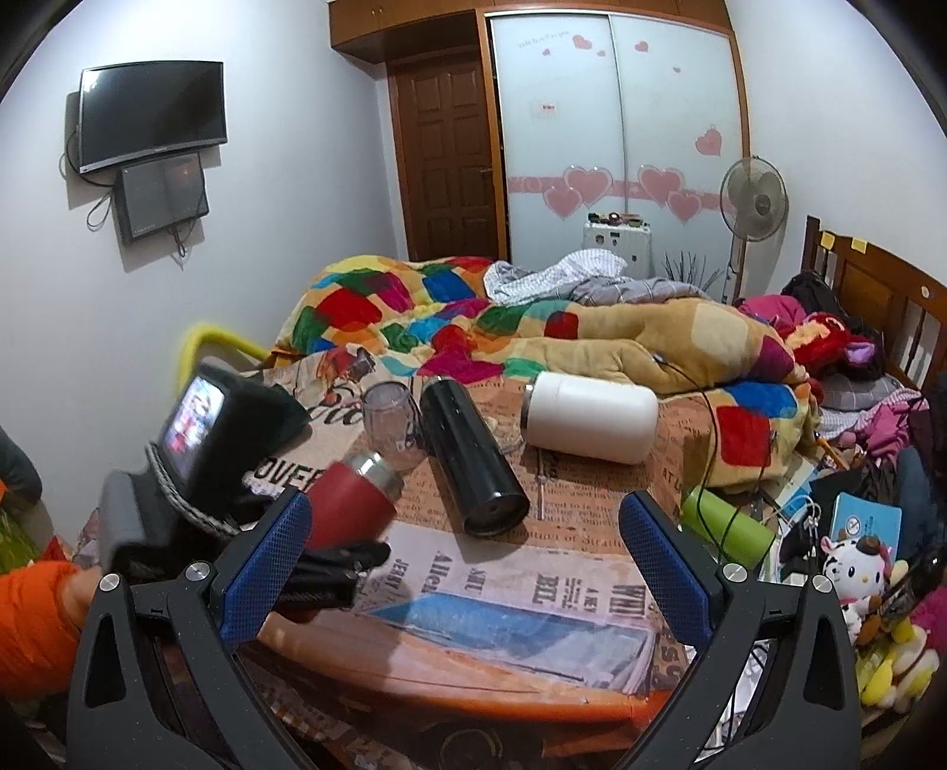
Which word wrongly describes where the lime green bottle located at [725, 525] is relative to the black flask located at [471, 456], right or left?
left
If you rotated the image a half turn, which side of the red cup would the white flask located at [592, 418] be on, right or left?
left
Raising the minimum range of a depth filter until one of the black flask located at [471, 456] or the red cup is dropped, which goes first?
the red cup
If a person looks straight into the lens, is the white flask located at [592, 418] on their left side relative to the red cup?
yes
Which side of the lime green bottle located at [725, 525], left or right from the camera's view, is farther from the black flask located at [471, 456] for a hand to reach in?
right
